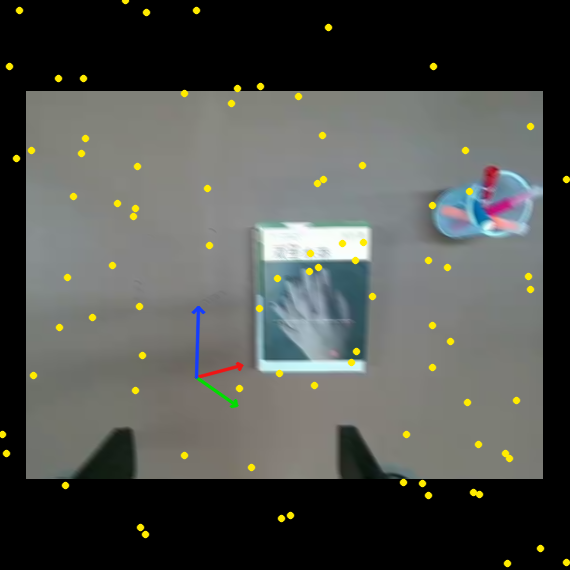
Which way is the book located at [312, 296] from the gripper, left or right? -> right
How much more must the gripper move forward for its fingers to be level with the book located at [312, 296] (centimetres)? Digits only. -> 39.7
